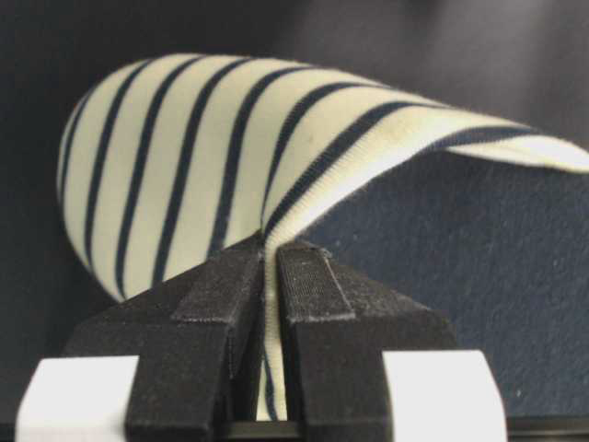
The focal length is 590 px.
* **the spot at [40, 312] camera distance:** 0.234 m.
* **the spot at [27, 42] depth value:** 0.221 m.
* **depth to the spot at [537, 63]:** 0.220 m.
